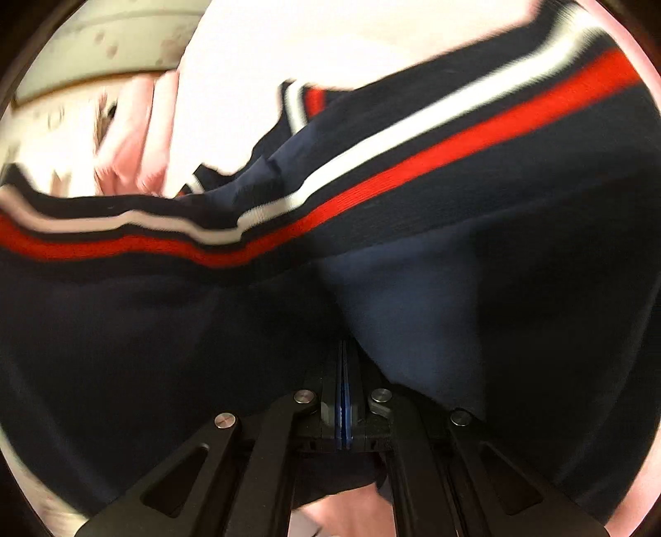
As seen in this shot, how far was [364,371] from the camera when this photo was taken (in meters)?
0.10

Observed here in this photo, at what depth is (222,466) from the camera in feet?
0.16

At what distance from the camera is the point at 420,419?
66 millimetres

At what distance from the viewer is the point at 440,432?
0.07 metres

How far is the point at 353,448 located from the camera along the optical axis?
0.07 m

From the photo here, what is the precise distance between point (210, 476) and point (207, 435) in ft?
0.06

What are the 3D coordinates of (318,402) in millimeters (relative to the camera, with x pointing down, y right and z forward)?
(44, -6, 79)

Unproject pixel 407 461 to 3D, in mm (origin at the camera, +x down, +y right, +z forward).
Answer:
(46, 18, 49)

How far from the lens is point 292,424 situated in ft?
0.22

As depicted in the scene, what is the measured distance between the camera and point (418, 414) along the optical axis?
0.221 feet

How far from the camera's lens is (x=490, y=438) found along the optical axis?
0.05 metres

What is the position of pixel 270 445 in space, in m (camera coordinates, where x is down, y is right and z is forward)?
(0.046, -0.018, 0.056)

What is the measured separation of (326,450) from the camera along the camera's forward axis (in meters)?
0.07
